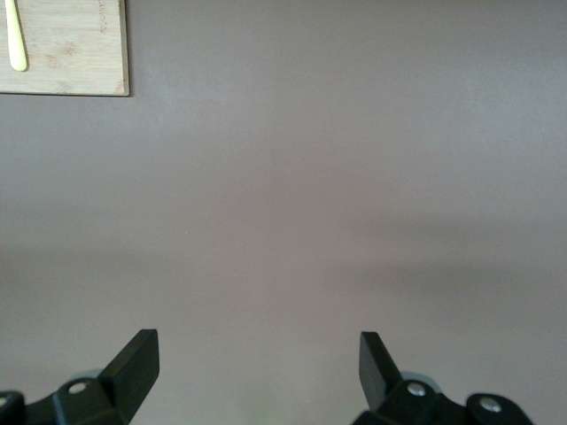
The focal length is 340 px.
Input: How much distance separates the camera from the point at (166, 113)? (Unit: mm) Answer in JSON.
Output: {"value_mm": 540}
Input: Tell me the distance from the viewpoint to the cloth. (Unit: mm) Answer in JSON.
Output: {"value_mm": null}
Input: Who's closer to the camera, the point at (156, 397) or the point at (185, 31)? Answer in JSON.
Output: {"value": "point at (185, 31)"}
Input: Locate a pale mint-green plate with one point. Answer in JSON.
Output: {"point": null}
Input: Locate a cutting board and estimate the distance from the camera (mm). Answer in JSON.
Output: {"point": [75, 49], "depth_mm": 516}
